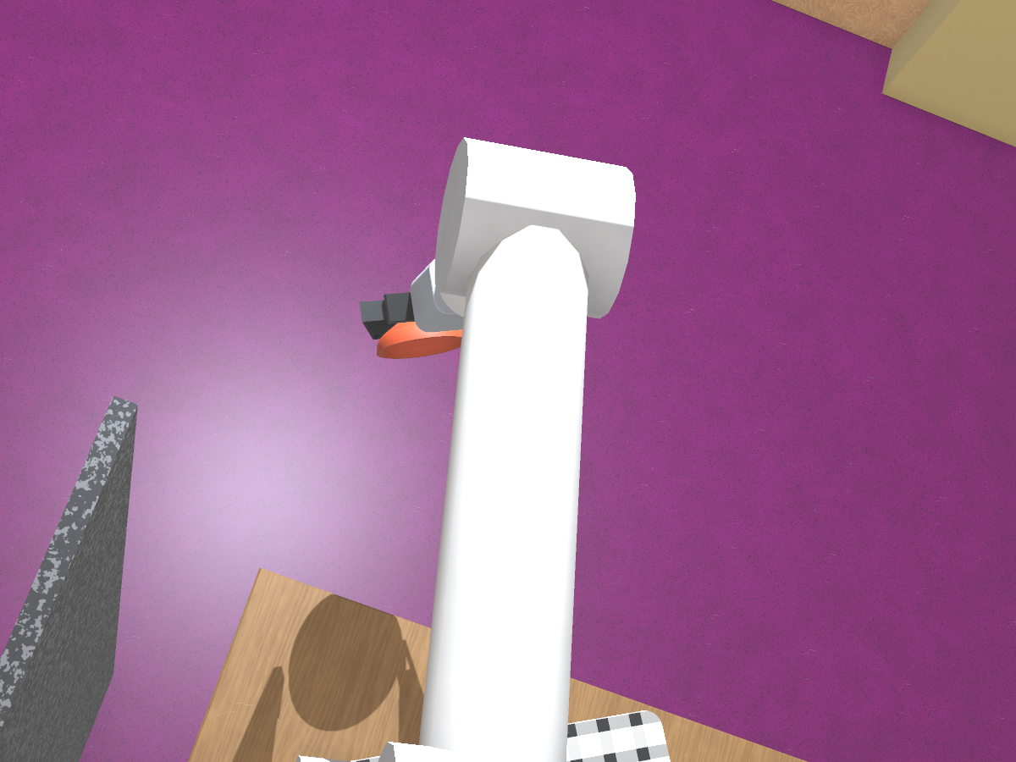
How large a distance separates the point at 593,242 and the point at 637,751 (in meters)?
0.651

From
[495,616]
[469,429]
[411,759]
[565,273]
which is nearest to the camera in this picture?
[411,759]

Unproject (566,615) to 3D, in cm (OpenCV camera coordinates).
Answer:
(3.4, 13.6, 96.9)

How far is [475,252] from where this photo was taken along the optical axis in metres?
1.125

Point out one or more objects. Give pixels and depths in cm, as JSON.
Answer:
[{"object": "bowl", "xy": [405, 348], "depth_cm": 149.1}]

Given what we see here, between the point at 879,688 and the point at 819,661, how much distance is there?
101 mm

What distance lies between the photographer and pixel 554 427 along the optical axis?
103.1 centimetres

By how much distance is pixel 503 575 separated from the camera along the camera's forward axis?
3.136 feet

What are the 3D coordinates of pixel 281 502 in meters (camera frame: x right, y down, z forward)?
(-0.330, 0.177, 2.439)

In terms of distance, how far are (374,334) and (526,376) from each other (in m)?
0.385

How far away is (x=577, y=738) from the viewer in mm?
1592

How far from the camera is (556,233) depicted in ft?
3.690

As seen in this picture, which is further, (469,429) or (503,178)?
(503,178)

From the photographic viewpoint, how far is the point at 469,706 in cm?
90.8

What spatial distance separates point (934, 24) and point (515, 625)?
2110 mm

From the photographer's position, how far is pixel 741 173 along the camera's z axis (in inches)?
111.38

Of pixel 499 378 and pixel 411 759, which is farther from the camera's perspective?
pixel 499 378

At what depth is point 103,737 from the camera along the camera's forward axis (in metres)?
2.265
